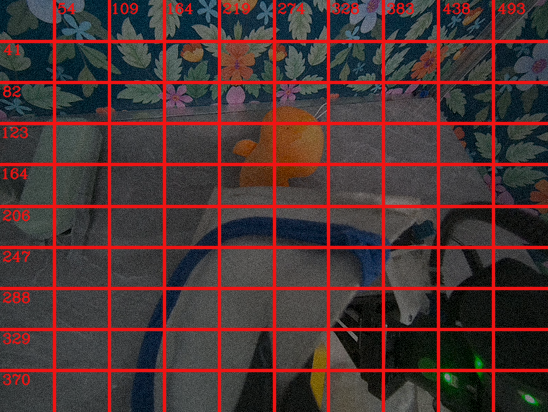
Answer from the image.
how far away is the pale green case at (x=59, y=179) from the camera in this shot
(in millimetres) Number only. 335
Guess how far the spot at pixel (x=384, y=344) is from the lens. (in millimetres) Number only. 185
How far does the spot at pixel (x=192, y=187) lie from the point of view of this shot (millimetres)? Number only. 411
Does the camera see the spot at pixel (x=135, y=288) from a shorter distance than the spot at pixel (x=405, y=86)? yes
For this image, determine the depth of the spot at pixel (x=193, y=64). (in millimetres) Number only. 417
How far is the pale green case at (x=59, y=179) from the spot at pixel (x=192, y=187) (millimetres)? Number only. 178
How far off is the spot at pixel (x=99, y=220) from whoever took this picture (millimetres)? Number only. 363
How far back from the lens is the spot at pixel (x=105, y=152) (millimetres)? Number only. 408
